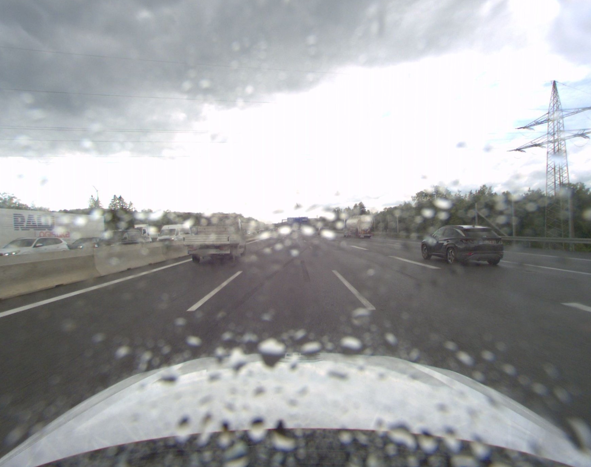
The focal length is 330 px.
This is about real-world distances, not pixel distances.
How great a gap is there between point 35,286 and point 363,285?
8735 millimetres

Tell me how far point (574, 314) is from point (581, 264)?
9.46 m

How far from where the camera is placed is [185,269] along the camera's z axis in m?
13.4

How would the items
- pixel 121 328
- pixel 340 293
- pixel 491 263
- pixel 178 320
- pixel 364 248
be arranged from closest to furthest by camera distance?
pixel 121 328 → pixel 178 320 → pixel 340 293 → pixel 491 263 → pixel 364 248

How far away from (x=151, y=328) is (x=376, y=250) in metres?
19.5

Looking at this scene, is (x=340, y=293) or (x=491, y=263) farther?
(x=491, y=263)

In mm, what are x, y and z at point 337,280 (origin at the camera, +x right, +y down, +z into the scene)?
(1252, 1377, 10023)

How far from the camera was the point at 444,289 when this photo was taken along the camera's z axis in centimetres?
824

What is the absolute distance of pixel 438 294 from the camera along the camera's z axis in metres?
7.66

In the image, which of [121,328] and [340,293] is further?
[340,293]

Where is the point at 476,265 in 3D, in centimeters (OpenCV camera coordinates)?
(644, 113, 1199)

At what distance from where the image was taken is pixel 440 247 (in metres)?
14.7

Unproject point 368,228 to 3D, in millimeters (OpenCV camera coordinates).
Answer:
(11497, -892, 52829)

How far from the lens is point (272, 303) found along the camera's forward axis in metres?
6.97

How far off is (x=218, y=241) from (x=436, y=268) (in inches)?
321

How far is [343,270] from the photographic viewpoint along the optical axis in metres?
12.3

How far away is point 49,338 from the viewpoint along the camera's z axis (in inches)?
190

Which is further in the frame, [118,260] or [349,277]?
[118,260]

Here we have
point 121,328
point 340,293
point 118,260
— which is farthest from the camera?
point 118,260

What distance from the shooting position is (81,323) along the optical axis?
5.60 metres

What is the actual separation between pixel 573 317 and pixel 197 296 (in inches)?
283

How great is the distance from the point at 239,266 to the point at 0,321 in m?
8.62

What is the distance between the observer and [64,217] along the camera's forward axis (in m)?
29.7
